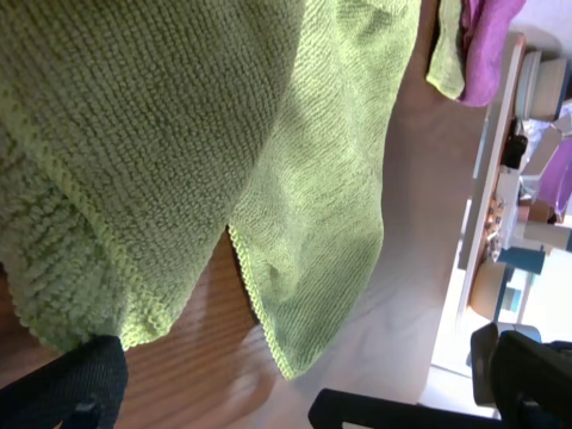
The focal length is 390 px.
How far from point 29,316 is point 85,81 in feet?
0.178

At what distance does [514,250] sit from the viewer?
1381mm

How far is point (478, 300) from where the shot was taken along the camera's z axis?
3.439 ft

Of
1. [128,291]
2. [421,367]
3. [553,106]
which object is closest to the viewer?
[128,291]

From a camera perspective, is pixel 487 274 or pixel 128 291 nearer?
pixel 128 291

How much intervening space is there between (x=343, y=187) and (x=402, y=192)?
17.0 centimetres

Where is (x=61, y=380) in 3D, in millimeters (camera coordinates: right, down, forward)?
(-42, 31, 73)

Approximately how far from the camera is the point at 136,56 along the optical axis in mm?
83

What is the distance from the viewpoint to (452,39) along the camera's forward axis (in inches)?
13.98

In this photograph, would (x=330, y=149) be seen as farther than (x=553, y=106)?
No

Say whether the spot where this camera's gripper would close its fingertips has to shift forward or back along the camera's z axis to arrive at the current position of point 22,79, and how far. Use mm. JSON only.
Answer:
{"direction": "back", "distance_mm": 23}

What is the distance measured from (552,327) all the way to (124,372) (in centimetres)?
342.5

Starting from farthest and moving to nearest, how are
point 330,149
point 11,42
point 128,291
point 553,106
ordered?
1. point 553,106
2. point 330,149
3. point 128,291
4. point 11,42

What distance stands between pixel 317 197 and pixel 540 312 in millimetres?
3305

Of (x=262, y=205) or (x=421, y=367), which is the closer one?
(x=262, y=205)

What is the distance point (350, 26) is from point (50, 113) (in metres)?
0.140

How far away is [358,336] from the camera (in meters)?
0.329

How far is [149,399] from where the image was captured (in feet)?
0.461

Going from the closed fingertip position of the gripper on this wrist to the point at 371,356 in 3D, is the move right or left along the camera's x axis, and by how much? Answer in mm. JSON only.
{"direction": "right", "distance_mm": 81}

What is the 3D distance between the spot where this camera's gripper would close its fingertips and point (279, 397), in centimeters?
15.2

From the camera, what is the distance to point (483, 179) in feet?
3.202

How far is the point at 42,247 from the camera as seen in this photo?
0.087 meters

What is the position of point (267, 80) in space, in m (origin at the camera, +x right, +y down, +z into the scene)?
(-0.005, -0.038, 0.109)

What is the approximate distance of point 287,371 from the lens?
182 mm

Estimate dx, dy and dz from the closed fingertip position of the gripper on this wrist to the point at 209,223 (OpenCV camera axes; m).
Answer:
(-0.024, -0.031, 0.013)

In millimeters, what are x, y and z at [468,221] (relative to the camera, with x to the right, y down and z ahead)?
(479, 17, 990)
